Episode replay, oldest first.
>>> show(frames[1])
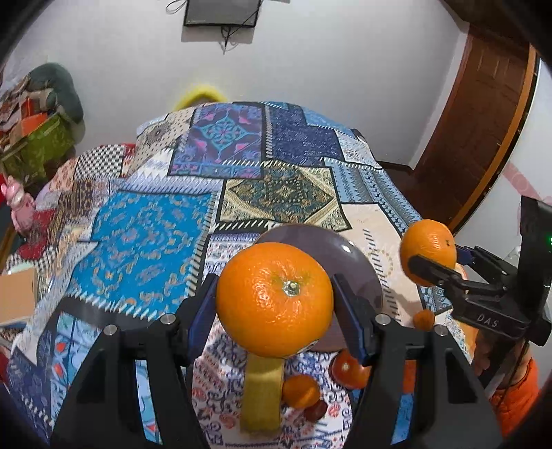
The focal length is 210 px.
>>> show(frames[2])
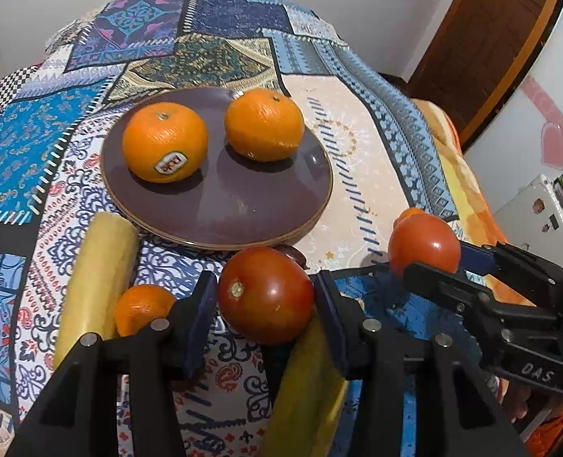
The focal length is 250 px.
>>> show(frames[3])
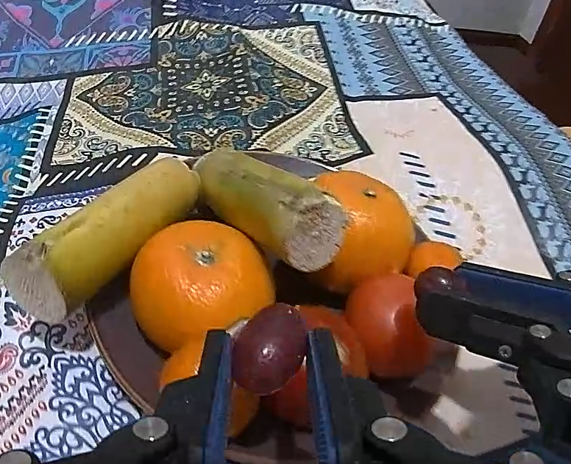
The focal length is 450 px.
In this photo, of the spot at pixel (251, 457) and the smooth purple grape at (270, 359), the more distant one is the spot at pixel (251, 457).
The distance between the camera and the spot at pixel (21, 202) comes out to 24.6 centimeters.
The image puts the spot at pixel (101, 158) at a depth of 28.4 centimeters.
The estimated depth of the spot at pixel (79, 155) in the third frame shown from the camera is 29.0 centimeters.
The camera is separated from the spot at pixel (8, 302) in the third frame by 19.5 centimeters.
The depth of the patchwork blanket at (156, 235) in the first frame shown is 28.4 centimeters.
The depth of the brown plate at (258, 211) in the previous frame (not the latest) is 18.3 centimeters.
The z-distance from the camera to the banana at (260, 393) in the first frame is 14.1 centimeters.
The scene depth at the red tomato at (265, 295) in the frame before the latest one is 10.3 centimeters.
